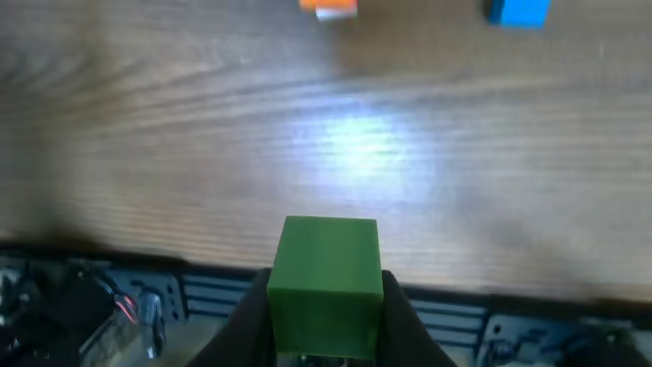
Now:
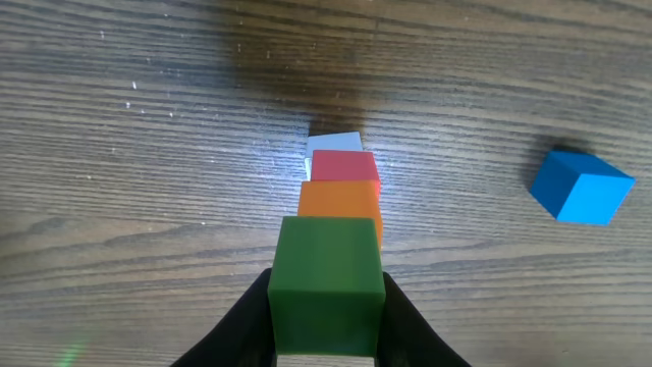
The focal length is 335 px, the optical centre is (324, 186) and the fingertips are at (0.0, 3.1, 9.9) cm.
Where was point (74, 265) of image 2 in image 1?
[149, 104]
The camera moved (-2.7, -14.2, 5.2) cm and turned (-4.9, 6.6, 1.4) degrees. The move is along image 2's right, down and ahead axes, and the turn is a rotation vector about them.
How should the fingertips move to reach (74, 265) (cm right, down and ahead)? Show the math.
Match in image 1: (149, 104)
Lens distortion: small
Without the rotation = (149, 104) rotated by (4.9, -6.6, -1.4) degrees = (88, 71)
Disparity in y = 71 - 265 = -194 px
Pixels from centre = 71 - 186 = -115 px
Depth = (focal length * move down - pixels from centre * move ahead) / disparity = (335 * (-14.2) - (-115) * 5.2) / (-194) = (-4757 - (-598)) / (-194) = -4159 / (-194) = 21.4 cm
Right of the camera = (x - centre x) * depth / focal length = (74 - 324) * 21.4 / 335 = -16.0 cm
Down from the camera = (y - centre y) * depth / focal length = (265 - 186) * 21.4 / 335 = 5.0 cm
Offset = (right, down, depth) - fingertips = (-16.0, 5.0, 21.4) - (0.0, 3.1, 9.9) = (-16.0, 1.9, 11.5) cm
Between the fingers? no
